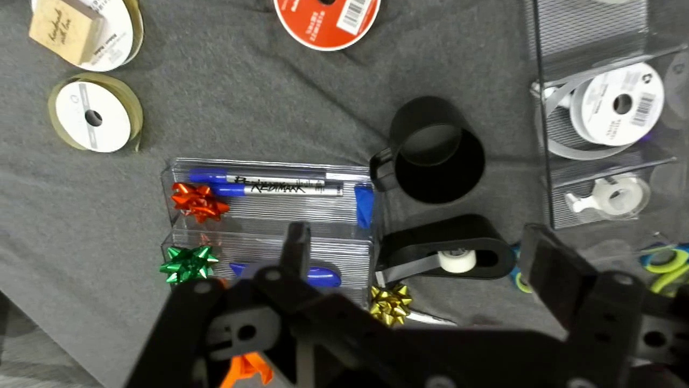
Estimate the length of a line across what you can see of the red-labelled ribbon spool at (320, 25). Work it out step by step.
True span ~ 8.4 cm
Edge pixels: (282, 25), (371, 25)
Span in the image = 371 - 282 = 89 px
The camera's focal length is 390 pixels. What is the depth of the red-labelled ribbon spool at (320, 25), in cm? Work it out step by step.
Distance from the camera = focal length * true span / span in the image = 390 * 8.4 / 89 = 36.8 cm
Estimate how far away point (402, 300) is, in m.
0.538
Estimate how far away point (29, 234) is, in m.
0.552
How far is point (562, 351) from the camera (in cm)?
7.8
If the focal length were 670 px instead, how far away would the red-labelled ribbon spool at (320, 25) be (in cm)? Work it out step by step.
Distance from the camera = focal length * true span / span in the image = 670 * 8.4 / 89 = 63.2 cm
